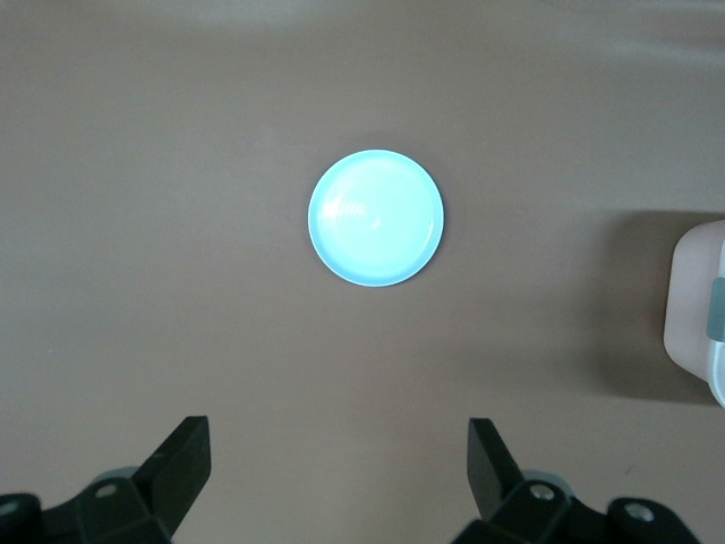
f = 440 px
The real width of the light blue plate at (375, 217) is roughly 188 mm.
